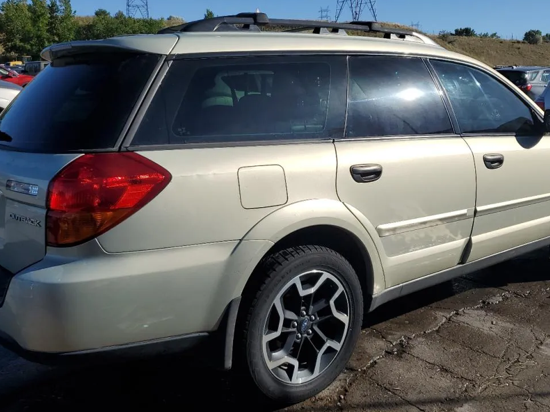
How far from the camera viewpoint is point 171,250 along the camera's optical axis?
2348mm

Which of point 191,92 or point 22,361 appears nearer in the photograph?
point 191,92

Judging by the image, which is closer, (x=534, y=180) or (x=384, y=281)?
(x=384, y=281)

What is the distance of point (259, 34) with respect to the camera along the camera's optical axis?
293cm

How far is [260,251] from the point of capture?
2549mm

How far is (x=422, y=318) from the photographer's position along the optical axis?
3.91 metres

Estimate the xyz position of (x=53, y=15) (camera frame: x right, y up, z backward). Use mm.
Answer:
(-23890, 20654, -65570)

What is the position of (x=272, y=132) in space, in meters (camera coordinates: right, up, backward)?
(-0.01, 0.34, -2.76)

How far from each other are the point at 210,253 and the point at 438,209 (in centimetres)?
148

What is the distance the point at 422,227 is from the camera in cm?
327

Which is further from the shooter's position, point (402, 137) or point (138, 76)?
point (402, 137)

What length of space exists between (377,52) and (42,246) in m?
2.00

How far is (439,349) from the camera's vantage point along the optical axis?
3.45 m

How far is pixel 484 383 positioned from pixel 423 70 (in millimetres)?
1767

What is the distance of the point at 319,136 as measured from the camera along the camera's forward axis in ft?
9.52

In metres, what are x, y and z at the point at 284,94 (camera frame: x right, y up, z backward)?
(0.04, 0.53, -2.88)

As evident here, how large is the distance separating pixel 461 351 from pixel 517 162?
125 cm

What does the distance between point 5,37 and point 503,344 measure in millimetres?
69586

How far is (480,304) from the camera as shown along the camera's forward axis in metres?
4.16

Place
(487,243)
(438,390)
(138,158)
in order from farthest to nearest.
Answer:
(487,243) > (438,390) > (138,158)

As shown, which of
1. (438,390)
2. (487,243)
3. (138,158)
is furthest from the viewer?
(487,243)

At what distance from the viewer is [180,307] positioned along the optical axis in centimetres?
239

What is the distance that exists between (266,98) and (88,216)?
40.9 inches
